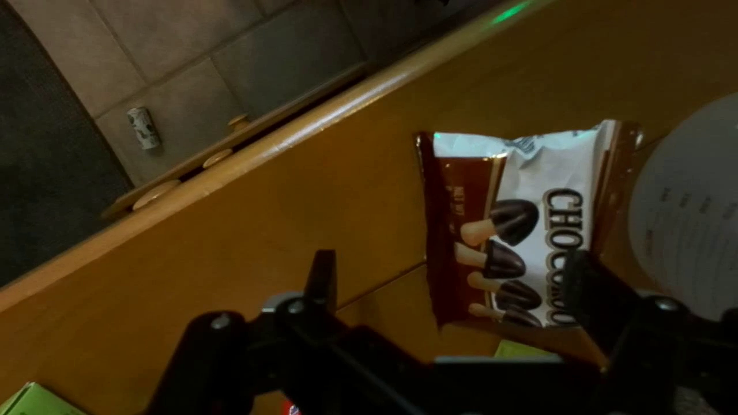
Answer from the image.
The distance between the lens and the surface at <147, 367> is 211 mm.
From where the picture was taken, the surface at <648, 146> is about 203 mm away.
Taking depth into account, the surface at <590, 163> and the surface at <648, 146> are 66 mm apart.
